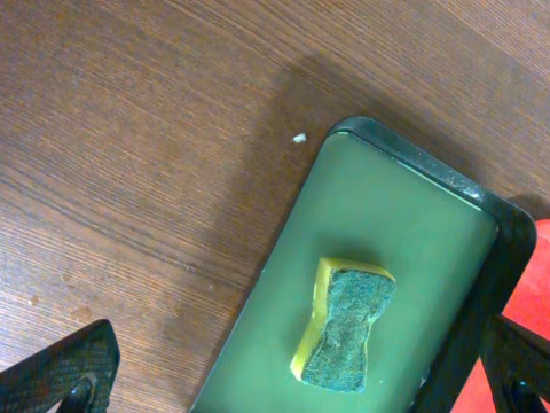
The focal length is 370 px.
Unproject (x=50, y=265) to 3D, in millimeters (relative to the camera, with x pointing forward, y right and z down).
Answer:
(263, -152, 40)

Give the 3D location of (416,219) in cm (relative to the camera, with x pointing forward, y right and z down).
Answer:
(29.4, 11.5, 1.1)

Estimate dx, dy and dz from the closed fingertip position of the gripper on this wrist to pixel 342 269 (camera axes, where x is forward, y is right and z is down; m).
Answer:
(0.171, 0.043, 0.011)

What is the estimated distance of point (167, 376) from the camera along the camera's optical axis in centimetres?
28.3

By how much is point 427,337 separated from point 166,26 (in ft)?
1.031

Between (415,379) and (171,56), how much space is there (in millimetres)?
318

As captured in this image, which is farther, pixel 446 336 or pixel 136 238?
pixel 446 336

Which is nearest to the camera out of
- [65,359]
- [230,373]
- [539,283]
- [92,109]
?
[65,359]

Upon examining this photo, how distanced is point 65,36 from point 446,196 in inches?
11.68

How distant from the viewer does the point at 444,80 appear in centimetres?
28.8

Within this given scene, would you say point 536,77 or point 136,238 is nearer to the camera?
point 136,238

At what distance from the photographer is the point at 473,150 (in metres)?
0.298

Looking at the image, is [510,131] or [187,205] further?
[510,131]

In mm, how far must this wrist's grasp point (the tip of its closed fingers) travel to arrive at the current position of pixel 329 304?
179

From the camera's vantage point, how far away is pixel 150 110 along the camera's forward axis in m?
0.260

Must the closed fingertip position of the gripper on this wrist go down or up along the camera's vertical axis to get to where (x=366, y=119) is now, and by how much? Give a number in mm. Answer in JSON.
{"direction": "up", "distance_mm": 91}

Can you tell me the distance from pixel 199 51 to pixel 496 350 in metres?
0.249

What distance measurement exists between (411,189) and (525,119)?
123 mm

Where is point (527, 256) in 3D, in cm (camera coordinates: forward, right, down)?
(27.0, 19.4, 3.8)

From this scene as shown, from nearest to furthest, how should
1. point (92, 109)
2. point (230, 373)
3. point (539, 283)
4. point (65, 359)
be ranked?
point (65, 359)
point (92, 109)
point (230, 373)
point (539, 283)

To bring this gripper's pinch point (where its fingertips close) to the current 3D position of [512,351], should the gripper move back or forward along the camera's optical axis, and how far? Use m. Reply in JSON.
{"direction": "back", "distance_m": 0.017}

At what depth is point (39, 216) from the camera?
0.847 ft

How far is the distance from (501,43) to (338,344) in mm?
276

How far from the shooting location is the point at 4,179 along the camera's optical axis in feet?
0.829

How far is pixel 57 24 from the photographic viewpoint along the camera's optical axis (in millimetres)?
247

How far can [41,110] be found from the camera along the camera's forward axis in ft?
0.824

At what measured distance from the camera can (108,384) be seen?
9.6 centimetres
